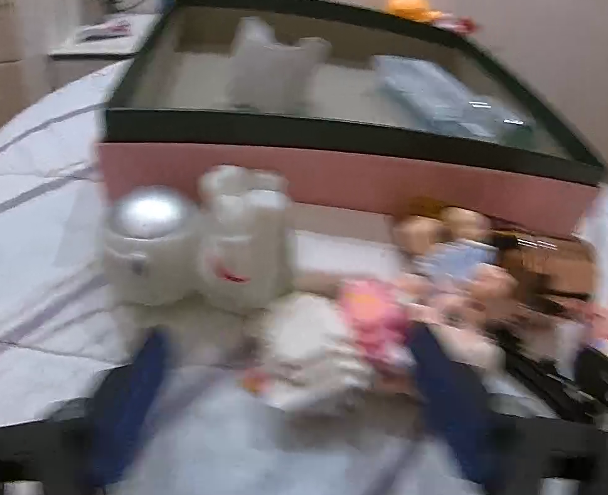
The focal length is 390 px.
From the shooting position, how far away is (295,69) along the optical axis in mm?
216

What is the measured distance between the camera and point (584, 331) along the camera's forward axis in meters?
0.148

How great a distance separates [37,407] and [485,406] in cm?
13.1

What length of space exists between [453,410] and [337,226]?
0.096 meters

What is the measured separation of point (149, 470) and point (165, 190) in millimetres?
96

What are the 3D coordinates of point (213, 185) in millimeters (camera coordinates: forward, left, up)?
(119, 29, 20)

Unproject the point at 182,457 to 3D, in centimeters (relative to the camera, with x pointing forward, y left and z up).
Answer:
(10.3, 3.7, -6.5)

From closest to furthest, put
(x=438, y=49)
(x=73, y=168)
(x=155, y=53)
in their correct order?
(x=73, y=168) → (x=155, y=53) → (x=438, y=49)

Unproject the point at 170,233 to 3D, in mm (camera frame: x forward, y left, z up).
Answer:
(119, 43, 4)

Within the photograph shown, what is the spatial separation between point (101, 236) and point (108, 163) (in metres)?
0.034

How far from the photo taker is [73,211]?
15.9 cm

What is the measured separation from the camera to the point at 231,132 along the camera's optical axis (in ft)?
0.448

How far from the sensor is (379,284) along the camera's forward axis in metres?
0.130

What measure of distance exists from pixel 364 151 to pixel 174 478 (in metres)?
0.137

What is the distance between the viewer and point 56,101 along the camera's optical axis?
0.221 m

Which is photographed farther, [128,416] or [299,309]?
[299,309]

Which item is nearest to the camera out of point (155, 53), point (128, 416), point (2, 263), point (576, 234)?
point (128, 416)

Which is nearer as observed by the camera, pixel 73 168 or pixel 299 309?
pixel 299 309

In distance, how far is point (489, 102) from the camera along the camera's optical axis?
0.209 m

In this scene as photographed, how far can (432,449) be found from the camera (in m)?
0.120

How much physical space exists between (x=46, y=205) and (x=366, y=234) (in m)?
0.151

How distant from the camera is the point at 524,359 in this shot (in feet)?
0.475
